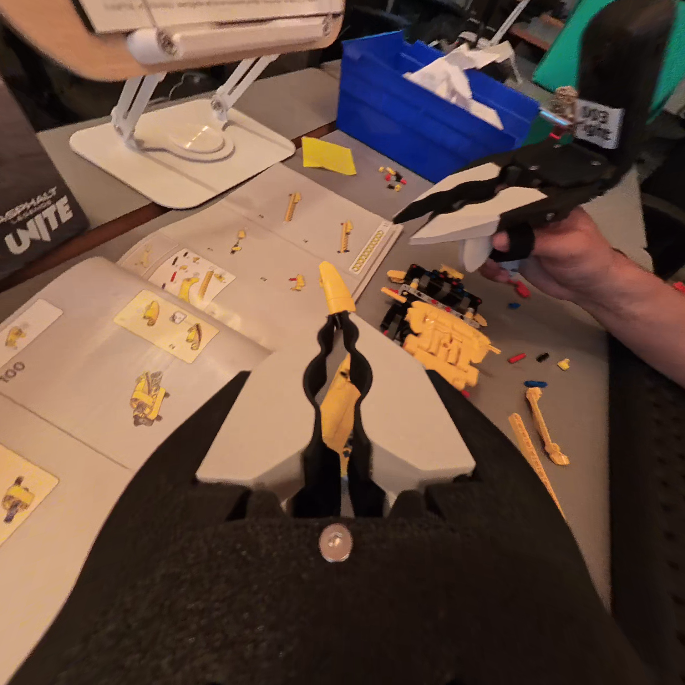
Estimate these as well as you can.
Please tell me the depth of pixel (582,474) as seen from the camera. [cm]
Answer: 25.8cm
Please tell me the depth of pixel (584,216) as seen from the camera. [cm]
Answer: 24.7cm
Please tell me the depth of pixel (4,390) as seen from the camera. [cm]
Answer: 18.0cm
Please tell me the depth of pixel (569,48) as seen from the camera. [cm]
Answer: 93.1cm
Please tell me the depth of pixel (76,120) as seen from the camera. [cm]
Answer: 134.4cm
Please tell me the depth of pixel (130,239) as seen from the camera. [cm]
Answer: 27.2cm
